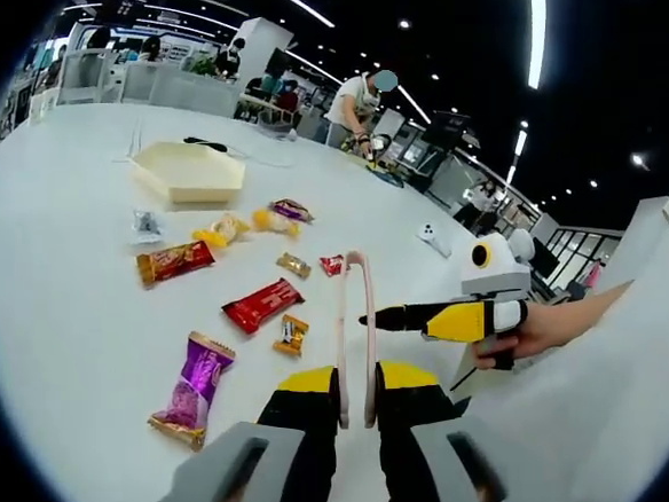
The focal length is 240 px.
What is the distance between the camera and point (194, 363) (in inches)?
5.35

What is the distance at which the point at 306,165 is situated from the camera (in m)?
0.770

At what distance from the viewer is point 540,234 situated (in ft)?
13.864

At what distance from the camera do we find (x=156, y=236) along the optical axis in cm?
20.8

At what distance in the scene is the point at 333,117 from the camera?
149.0cm

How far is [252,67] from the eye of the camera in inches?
140.80

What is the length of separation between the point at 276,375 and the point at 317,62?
6.446 m

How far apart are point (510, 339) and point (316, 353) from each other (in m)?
0.209

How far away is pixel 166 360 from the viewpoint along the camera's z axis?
13.7 cm

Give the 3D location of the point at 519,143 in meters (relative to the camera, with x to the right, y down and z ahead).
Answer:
(3.542, -2.102, 3.332)

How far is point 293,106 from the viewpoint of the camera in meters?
3.769

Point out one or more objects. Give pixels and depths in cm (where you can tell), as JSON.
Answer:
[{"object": "small orange candy", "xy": [288, 334], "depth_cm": 21.1}, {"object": "brown-red bar", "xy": [173, 260], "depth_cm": 20.1}, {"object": "big white table", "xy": [47, 302]}, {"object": "purple packet", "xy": [190, 379], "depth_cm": 12.5}, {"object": "cream tray", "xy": [190, 172], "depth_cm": 36.4}, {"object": "long red bar", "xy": [261, 303], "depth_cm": 22.0}]

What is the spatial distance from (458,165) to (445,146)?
4.263 metres

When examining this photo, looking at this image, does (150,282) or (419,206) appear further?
(419,206)

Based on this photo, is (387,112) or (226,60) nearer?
(226,60)

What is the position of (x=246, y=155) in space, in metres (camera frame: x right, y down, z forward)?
(-0.236, -0.253, 0.581)

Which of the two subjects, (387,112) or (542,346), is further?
(387,112)

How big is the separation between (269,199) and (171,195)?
19.8 cm
